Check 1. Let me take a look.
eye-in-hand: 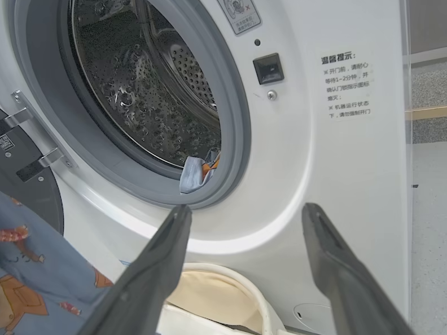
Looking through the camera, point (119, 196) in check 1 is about 50.3 centimetres away.
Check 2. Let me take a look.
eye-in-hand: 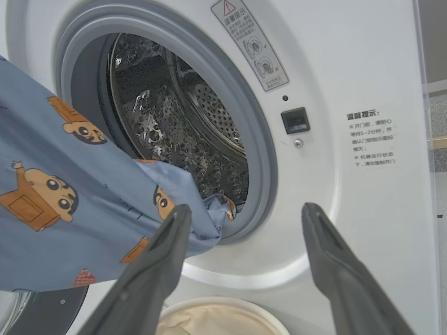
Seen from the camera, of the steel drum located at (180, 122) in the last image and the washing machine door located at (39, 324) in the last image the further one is the steel drum.
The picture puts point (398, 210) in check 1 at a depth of 23.2 centimetres.
